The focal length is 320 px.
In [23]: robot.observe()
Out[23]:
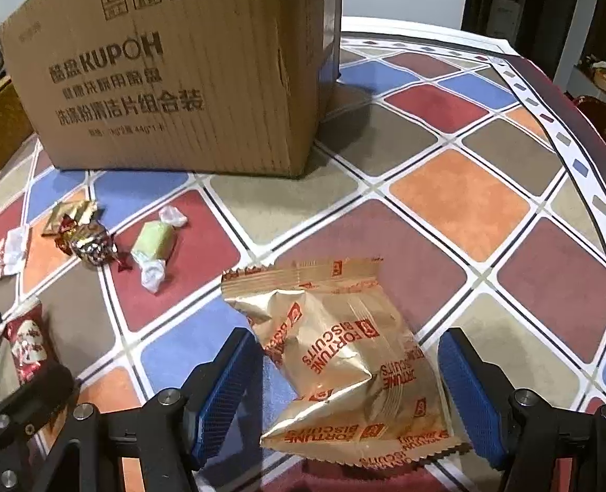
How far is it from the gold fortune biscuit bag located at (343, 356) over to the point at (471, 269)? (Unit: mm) 90
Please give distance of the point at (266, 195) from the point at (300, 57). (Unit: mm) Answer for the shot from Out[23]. 77
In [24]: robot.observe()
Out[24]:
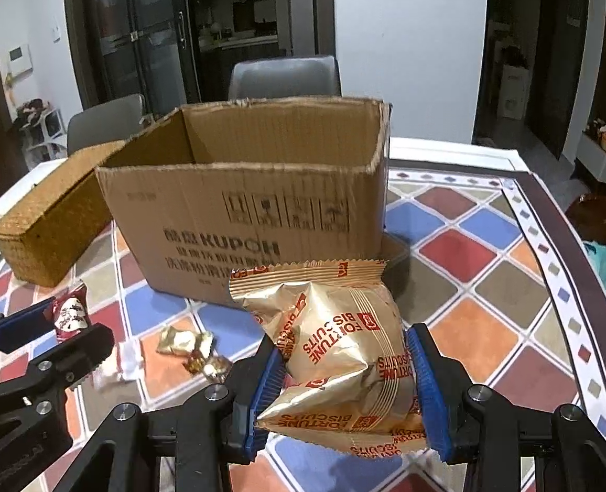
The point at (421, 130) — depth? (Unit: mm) 1264
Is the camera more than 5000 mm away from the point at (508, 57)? no
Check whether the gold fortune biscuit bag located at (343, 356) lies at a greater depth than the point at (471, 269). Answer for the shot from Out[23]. no
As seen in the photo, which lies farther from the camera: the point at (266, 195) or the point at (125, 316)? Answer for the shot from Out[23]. point at (266, 195)
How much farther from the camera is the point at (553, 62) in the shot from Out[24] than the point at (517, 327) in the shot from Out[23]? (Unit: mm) 1811
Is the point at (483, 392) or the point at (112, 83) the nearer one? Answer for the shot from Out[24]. point at (483, 392)
